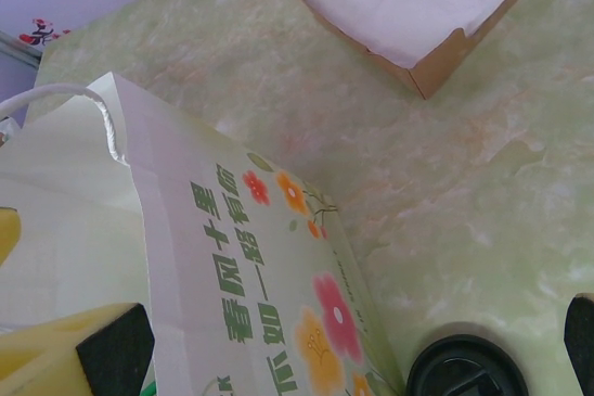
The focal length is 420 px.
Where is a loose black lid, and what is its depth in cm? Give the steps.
Pixel: (466, 382)
Opposite edges: (410, 373), (521, 373)
Size in the image = 521 - 410 = 111 px
Actual size ~ 8.3 cm
Distance from the camera = focal length * actual size / size in the image = 420 * 8.3 / 111 = 31.4 cm
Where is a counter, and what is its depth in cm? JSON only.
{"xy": [564, 163], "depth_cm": 35.6}
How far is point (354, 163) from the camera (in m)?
0.444
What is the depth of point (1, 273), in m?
0.230
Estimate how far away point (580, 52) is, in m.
0.380
